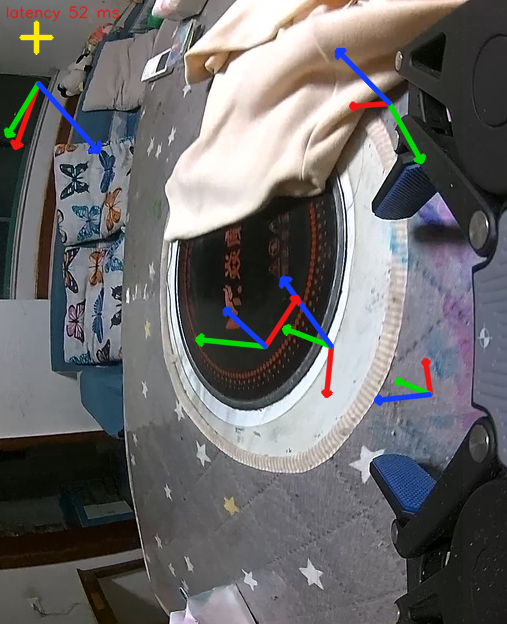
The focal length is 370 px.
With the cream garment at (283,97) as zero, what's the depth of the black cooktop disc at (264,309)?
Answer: 0.058 m.
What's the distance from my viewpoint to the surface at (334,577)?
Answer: 0.187 m.
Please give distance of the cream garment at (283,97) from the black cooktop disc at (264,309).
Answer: 0.148 m.
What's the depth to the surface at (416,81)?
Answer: 0.074 m.
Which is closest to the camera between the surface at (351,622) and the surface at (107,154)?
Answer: The surface at (351,622).
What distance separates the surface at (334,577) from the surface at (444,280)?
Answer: 0.195 m.
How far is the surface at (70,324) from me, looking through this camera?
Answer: 1.766 m.
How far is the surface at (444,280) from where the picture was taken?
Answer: 0.145 m.
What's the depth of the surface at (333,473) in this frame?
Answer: 0.196 m.
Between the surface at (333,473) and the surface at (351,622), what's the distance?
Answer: 0.114 m.
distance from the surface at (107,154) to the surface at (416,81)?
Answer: 2.130 m.
